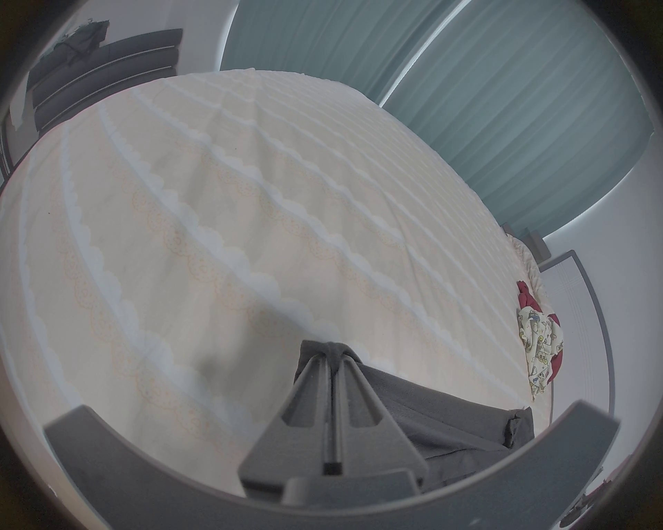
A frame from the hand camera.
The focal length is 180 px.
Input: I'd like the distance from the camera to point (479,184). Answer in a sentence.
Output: It's 106 cm away.
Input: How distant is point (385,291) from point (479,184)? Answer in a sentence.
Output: It comes to 155 cm.
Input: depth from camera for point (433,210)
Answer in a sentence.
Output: Its depth is about 34 cm.
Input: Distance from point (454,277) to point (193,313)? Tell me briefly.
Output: Straight line: 34 cm.
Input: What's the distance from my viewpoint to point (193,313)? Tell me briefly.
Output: Looks like 9 cm.
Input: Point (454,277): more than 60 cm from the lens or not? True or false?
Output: false
